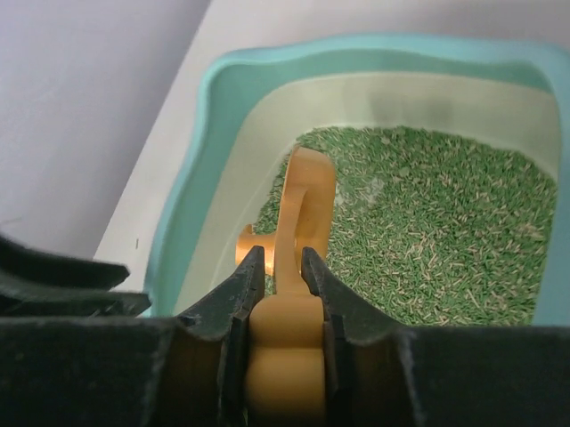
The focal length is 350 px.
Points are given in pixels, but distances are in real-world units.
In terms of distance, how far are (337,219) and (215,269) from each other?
14.9cm

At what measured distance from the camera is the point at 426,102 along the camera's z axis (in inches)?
12.30

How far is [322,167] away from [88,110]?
0.525 metres

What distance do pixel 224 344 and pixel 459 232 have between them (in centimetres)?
28.4

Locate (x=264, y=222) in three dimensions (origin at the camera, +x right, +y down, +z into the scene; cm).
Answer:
(-2.9, 1.2, 42.0)

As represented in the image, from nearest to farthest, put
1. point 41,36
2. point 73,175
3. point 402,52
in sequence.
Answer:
point 402,52
point 41,36
point 73,175

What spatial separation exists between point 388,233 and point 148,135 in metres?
0.506

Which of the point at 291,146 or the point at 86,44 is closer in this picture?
the point at 291,146

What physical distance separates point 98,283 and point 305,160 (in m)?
0.222

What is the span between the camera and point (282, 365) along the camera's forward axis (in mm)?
74

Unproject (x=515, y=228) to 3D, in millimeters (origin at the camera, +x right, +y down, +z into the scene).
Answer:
(189, 12, 287)

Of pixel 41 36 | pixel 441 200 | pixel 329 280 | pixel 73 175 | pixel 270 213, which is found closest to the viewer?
pixel 329 280

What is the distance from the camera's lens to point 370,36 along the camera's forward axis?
23.2 centimetres

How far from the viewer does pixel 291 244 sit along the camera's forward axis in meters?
0.150

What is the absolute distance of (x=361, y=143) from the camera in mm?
387

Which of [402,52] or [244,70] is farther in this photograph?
[244,70]

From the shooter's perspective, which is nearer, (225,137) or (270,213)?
(225,137)

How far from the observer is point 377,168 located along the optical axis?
37.5 cm

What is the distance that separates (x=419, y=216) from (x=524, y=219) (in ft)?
0.272

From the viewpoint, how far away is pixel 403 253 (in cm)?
33.2

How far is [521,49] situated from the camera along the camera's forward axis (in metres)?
0.173

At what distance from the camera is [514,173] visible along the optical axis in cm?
30.5

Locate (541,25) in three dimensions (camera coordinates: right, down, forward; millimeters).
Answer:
(247, -184, 337)
